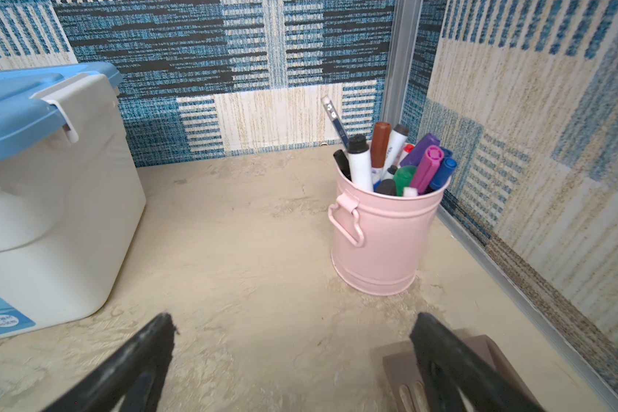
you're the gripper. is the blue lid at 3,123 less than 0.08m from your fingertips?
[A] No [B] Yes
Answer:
[A]
